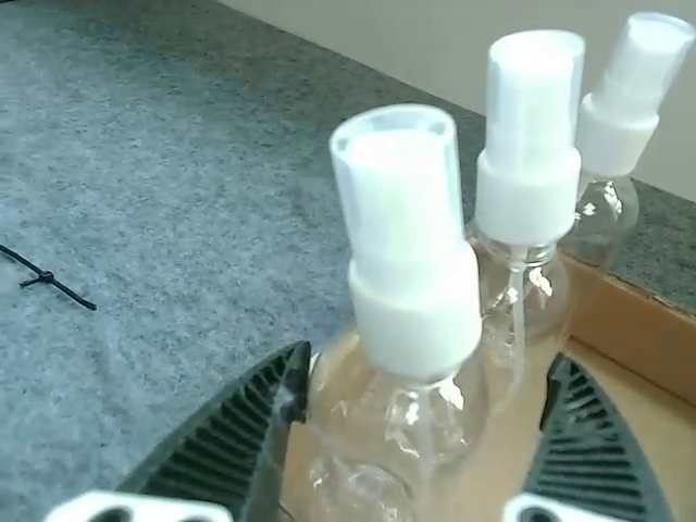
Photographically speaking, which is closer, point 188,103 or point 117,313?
point 117,313

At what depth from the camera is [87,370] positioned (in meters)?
0.201

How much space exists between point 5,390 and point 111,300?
0.054 m

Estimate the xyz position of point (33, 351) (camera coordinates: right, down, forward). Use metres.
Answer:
(-0.137, 0.038, 0.205)

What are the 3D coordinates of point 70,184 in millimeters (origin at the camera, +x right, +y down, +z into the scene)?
(-168, -45, 285)

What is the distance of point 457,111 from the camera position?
1.281 ft

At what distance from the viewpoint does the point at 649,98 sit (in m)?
0.135

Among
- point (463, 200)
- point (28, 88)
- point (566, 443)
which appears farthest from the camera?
point (28, 88)

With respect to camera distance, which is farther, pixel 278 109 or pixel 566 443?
pixel 278 109

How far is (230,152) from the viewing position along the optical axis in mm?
321

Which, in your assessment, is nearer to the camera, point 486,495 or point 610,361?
point 486,495

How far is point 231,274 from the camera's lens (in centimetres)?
24.6

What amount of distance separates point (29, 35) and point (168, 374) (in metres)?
0.385

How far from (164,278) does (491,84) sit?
190 millimetres

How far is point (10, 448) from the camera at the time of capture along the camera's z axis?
6.95 inches

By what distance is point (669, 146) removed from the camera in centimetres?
31.9

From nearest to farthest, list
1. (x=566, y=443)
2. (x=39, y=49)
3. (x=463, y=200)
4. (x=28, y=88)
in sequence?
(x=566, y=443) → (x=463, y=200) → (x=28, y=88) → (x=39, y=49)

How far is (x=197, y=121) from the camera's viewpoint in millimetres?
346

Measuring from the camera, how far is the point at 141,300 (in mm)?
229

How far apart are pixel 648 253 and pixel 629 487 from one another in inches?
9.63

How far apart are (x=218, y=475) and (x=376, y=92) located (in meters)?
0.363

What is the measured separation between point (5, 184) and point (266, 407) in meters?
0.268

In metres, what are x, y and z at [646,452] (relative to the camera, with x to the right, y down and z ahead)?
(0.114, 0.077, 0.197)
